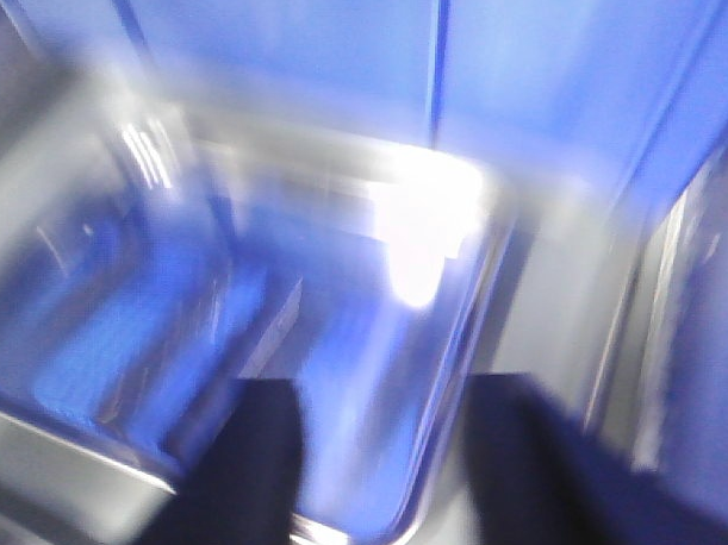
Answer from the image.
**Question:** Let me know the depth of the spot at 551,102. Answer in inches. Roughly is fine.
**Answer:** Around 11 inches.

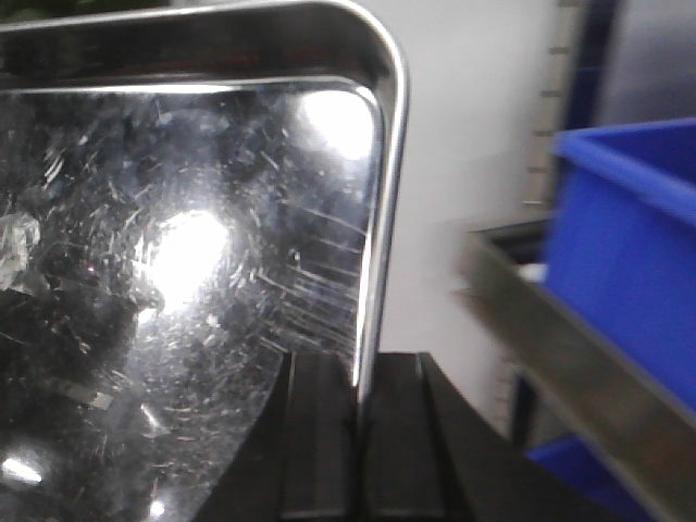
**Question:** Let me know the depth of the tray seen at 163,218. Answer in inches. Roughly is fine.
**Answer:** Around 6 inches.

